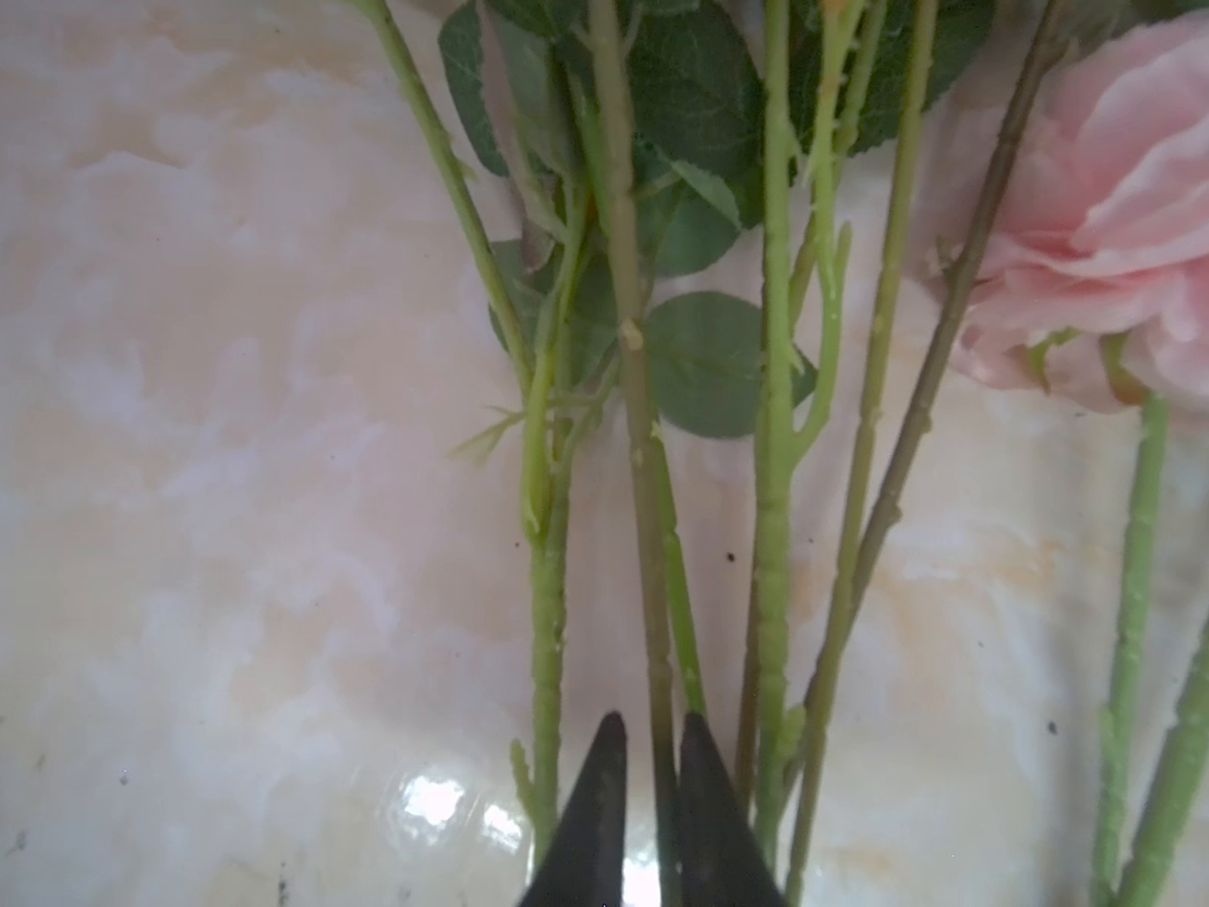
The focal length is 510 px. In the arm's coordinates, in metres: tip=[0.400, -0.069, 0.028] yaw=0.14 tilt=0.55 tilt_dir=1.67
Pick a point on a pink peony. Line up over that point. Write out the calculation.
Pink peony: pixel (1194, 228)
Going straight down, the gripper lands at: (642, 702)
Offset right in the picture ≈ 0.084 m
Offset up in the picture ≈ 0.081 m
Picture right, in the arm's axes = (cos(yaw), sin(yaw)) = (cos(0.14), sin(0.14)) = (0.990, 0.140)
Picture up, in the arm's axes = (-sin(yaw), cos(yaw)) = (-0.140, 0.990)
Move = offset right × picture right + offset up × picture up = 0.084 × (0.990, 0.140) + 0.081 × (-0.140, 0.990) = (0.072, 0.092) m
Target = tip + move = (0.400, -0.069) + (0.072, 0.092) = (0.472, 0.023) m
Distance to move = √(0.072² + 0.092²) = 0.117 m
Lined up before the move (within 0.02 m)? 0.117 ≥ 0.02, so no
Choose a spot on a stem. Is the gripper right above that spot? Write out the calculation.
Stem: pixel (1118, 716)
Going straight down, the gripper lands at: (642, 702)
Offset right in the picture ≈ 0.106 m
Offset up in the picture ≈ -0.003 m
Picture right, in the arm's axes = (cos(yaw), sin(yaw)) = (cos(0.14), sin(0.14)) = (0.990, 0.140)
Picture up, in the arm's axes = (-sin(yaw), cos(yaw)) = (-0.140, 0.990)
Move = offset right × picture right + offset up × picture up = 0.106 × (0.990, 0.140) + (-0.003) × (-0.140, 0.990) = (0.105, 0.012) m
Target = tip + move = (0.400, -0.069) + (0.105, 0.012) = (0.505, -0.057) m
Distance to move = √(0.105² + 0.012²) = 0.106 m
Lined up (within 0.02 m)? 0.106 ≥ 0.02, so no
